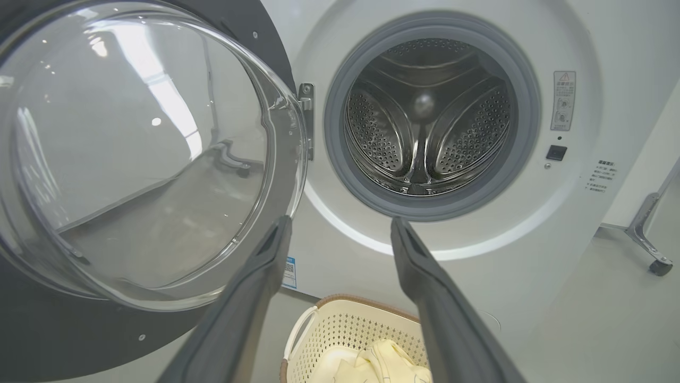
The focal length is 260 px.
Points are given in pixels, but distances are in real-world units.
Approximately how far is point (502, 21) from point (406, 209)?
31.4 cm

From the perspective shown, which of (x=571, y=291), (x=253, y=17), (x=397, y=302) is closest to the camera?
(x=253, y=17)

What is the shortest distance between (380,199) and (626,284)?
0.919 m

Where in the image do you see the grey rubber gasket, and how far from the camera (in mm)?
(334, 139), 468 mm

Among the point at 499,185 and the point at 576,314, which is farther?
the point at 576,314

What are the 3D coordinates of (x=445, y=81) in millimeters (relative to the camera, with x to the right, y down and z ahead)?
(162, -157, 394)

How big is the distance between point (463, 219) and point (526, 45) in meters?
0.275

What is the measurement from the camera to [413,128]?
0.453m

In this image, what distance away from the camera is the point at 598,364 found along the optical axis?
0.549 meters

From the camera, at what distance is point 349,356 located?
0.533 metres

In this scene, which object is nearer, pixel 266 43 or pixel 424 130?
pixel 266 43

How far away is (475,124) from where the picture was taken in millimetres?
410

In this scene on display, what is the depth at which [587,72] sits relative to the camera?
0.313 metres

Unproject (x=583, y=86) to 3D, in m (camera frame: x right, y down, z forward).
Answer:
(0.314, -0.126, 0.322)

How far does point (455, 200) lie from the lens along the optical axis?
1.486 ft

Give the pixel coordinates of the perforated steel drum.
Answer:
(425, 122)

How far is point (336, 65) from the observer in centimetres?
41.2

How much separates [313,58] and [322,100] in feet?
0.221

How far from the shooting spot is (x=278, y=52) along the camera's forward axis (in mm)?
345
